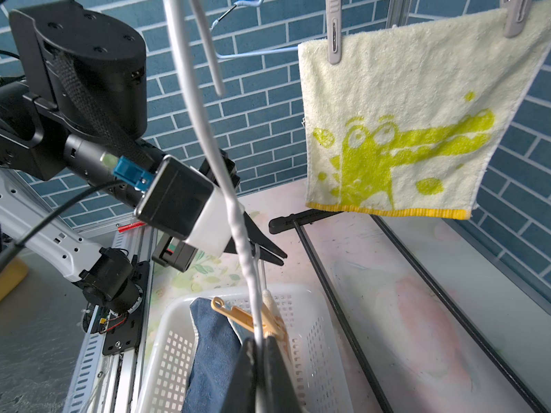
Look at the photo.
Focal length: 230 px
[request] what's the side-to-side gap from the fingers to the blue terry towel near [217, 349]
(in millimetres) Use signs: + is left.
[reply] 56
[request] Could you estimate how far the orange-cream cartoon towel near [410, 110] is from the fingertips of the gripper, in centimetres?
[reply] 31.9
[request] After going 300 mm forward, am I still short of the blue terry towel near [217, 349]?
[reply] No.
